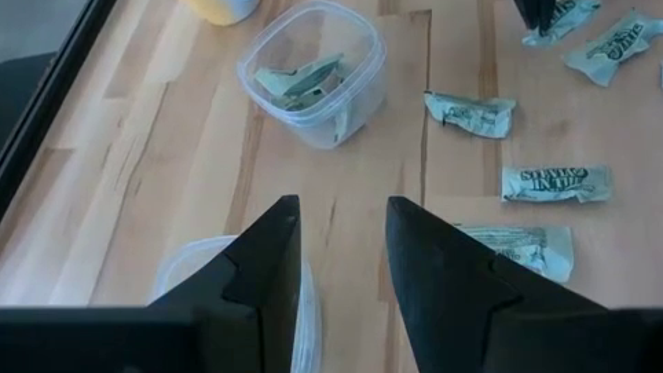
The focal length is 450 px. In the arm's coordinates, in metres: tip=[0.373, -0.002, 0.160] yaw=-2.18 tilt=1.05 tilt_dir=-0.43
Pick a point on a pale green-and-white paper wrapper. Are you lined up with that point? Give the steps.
Pale green-and-white paper wrapper: pixel (579, 4)
Going straight down, the gripper lands at: (415, 354)
Offset right in the picture ≈ 0.142 m
Offset up in the picture ≈ 0.198 m
Picture right, in the arm's axes = (cos(yaw), sin(yaw)) = (cos(-2.18), sin(-2.18)) = (-0.572, -0.820)
Picture up, in the arm's axes = (-sin(yaw), cos(yaw)) = (0.820, -0.572)
Move = offset right · picture right + offset up · picture up = 0.142 · (-0.572, -0.820) + 0.198 · (0.820, -0.572) = (0.081, -0.230) m
Goal = tip + move = (0.373, -0.002) + (0.081, -0.230) = (0.454, -0.232) m
Distance to move = √(0.081² + (-0.230)²) = 0.244 m
Lined up (within 0.02 m)? 0.244 ≥ 0.02, so no
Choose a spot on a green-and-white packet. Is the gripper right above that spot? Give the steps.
Green-and-white packet: pixel (597, 58)
Going straight down, the gripper lands at: (415, 354)
Offset right in the picture ≈ 0.134 m
Offset up in the picture ≈ 0.147 m
Picture right, in the arm's axes = (cos(yaw), sin(yaw)) = (cos(-2.18), sin(-2.18)) = (-0.572, -0.820)
Picture up, in the arm's axes = (-sin(yaw), cos(yaw)) = (0.820, -0.572)
Move = offset right · picture right + offset up · picture up = 0.134 · (-0.572, -0.820) + 0.147 · (0.820, -0.572) = (0.044, -0.194) m
Goal = tip + move = (0.373, -0.002) + (0.044, -0.194) = (0.417, -0.196) m
Distance to move = √(0.044² + (-0.194)²) = 0.199 m
Lined up (within 0.02 m)? 0.199 ≥ 0.02, so no
